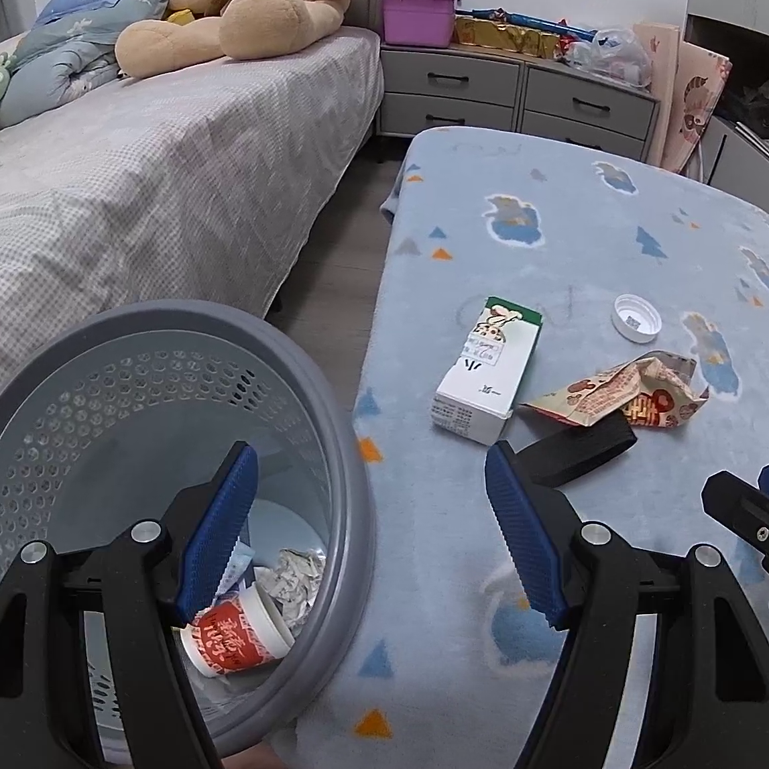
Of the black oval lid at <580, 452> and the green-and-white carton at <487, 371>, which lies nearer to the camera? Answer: black oval lid
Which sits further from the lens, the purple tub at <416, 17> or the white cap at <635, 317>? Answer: purple tub
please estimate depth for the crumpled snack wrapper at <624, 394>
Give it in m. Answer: 0.187
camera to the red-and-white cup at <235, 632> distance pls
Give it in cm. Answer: 25.0
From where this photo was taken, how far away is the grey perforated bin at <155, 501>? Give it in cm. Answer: 33.8
